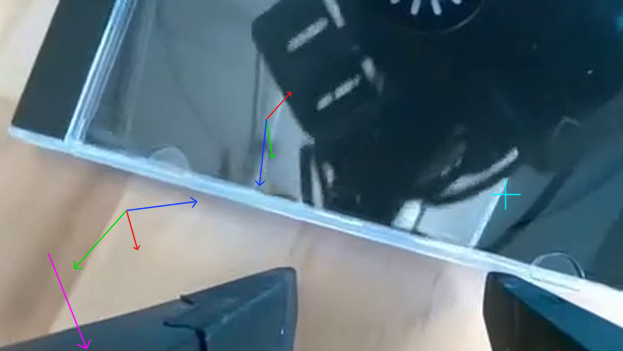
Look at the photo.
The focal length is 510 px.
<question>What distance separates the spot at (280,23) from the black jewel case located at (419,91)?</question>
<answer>39 mm.</answer>
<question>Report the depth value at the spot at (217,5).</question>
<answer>133 mm.</answer>
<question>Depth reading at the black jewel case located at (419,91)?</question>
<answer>129 mm.</answer>
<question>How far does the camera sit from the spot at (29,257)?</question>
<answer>114 mm.</answer>
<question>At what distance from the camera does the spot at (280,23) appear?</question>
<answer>132 mm.</answer>
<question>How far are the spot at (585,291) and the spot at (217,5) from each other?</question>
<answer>114 mm.</answer>
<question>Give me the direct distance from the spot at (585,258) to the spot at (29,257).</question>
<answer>126 mm.</answer>
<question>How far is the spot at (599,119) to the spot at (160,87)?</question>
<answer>110 mm.</answer>
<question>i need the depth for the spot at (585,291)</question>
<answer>113 mm.</answer>
